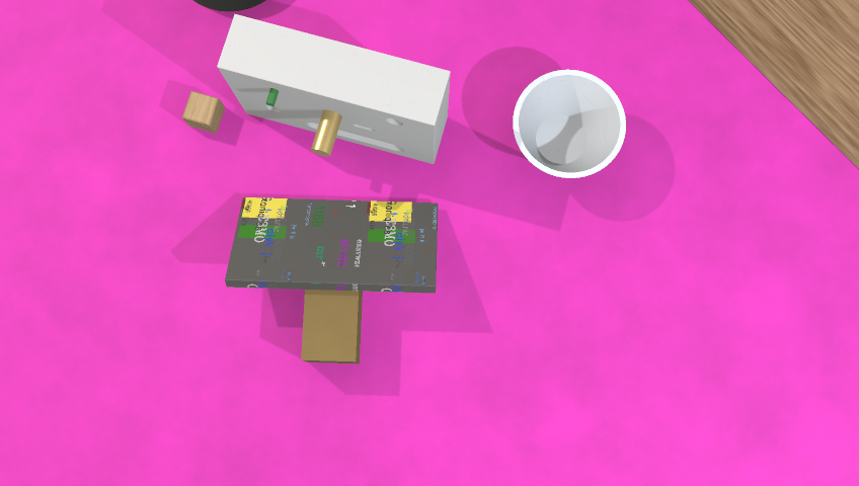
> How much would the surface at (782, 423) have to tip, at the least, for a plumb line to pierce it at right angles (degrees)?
0
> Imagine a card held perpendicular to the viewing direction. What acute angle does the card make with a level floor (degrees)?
10
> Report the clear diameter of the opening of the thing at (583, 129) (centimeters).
8
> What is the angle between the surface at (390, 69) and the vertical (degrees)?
90
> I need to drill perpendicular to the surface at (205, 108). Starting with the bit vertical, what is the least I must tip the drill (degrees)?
0
